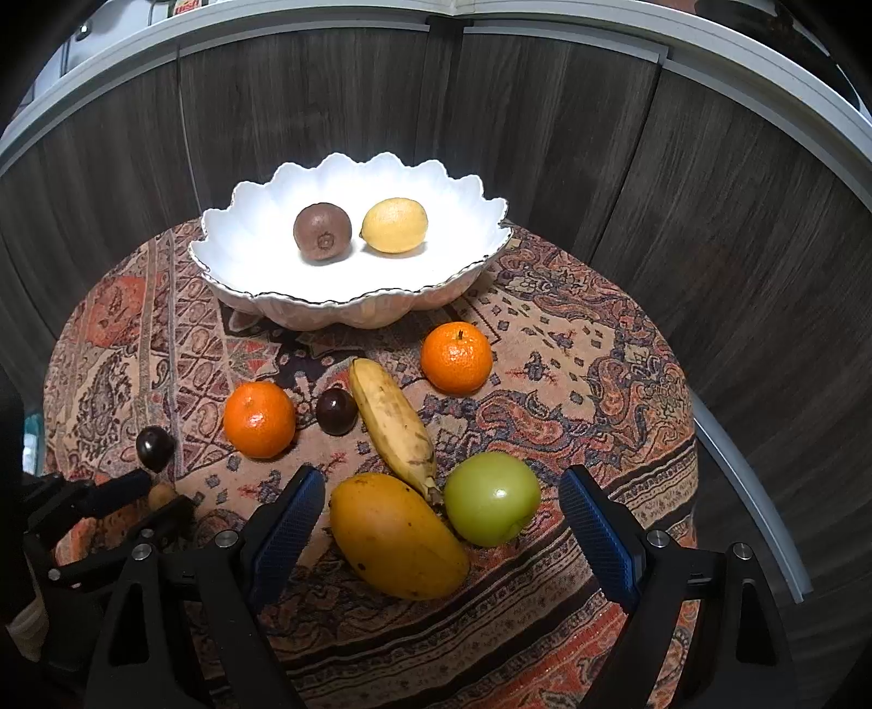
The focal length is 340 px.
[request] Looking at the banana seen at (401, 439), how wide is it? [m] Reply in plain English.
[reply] Probably around 0.029 metres.
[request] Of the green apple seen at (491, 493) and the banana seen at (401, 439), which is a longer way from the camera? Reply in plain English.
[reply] The banana is farther.
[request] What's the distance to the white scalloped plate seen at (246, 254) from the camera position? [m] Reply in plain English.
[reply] The camera is 0.273 metres from the white scalloped plate seen at (246, 254).
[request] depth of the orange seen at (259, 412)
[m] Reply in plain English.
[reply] I'd say 0.166 metres.
